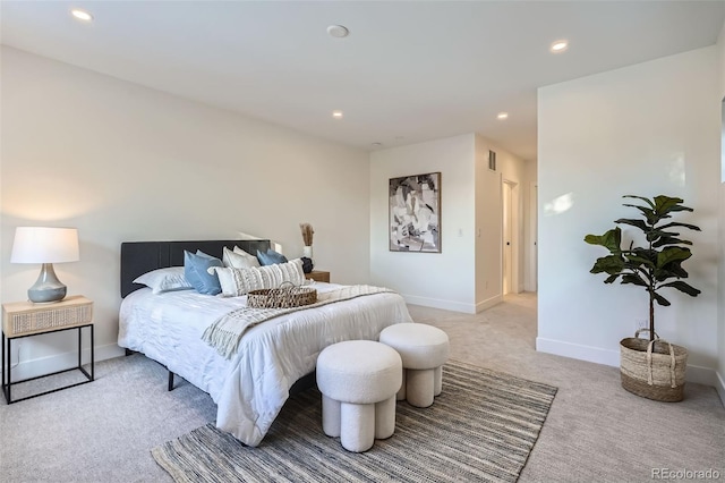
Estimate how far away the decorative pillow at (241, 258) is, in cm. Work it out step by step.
Edge pixels: (222, 259), (257, 259)
Real size ≈ 33.9 cm
Size in pixels = 257 - 222 = 35 px
Focal length ≈ 340 px
Depth = focal length · real size / size in pixels = 340 · 33.9 / 35 = 329.3 cm
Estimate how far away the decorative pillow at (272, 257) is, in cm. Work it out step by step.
Edge pixels: (257, 258), (285, 256)
Real size ≈ 29.3 cm
Size in pixels = √((285 - 257)² + (258 - 256)²) = 28 px
Depth = focal length · real size / size in pixels = 340 · 29.3 / 28 = 355.8 cm
